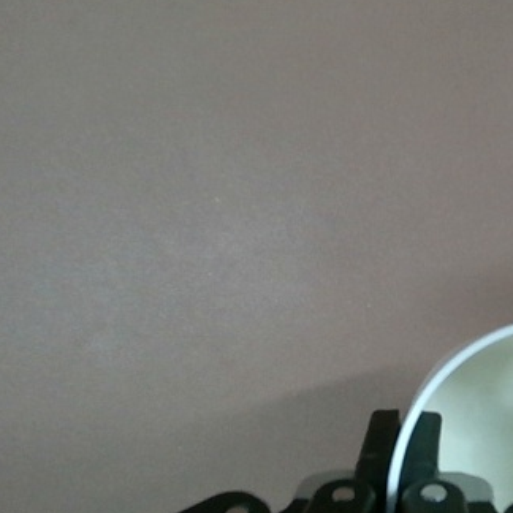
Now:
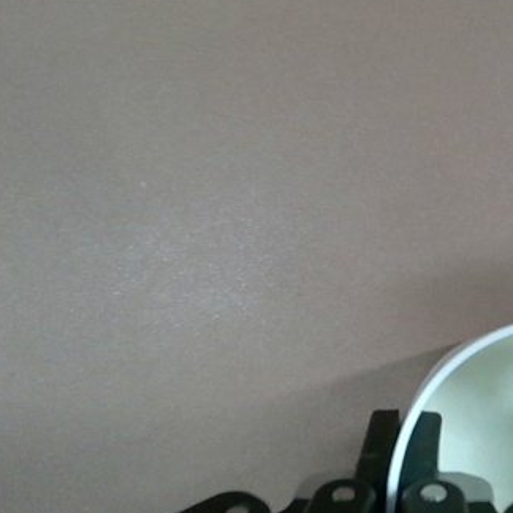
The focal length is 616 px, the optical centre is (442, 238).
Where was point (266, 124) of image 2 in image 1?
[310, 153]
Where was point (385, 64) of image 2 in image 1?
[402, 104]
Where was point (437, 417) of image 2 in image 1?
on the gripper
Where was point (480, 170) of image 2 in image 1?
[477, 187]
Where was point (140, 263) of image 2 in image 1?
[214, 262]
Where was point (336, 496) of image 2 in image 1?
on the gripper
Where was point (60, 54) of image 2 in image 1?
[148, 100]
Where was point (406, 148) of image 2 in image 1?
[419, 170]
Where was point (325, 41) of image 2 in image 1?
[355, 87]
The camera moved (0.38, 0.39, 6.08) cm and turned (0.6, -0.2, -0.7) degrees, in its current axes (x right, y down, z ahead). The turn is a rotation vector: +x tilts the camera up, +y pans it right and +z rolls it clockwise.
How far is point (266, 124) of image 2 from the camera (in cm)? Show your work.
Same point in image 1: (310, 153)
Lens distortion: small
Without the rotation = (310, 153) rotated by (-0.6, 0.2, 0.7) degrees = (313, 158)
Disparity in x = 313 - 266 = 47 px
Pixels from centre = 313 - 442 = -129 px
Depth = (focal length * move right - pixels from centre * move ahead) / disparity = (616 * 0.38 - (-129) * 6.08) / 47 = (234.08 - (-784.32)) / 47 = 1018.4 / 47 = 21.7 cm
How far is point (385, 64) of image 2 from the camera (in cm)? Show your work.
Same point in image 1: (402, 104)
Lens distortion: small
Without the rotation = (402, 104) rotated by (-0.6, 0.2, 0.7) degrees = (406, 110)
Disparity in y = 110 - 64 = 46 px
Pixels from centre = 110 - 238 = -128 px
Depth = (focal length * move down - pixels from centre * move ahead) / disparity = (616 * 0.39 - (-128) * 6.08) / 46 = (240.24 - (-778.24)) / 46 = 1018.48 / 46 = 22.1 cm
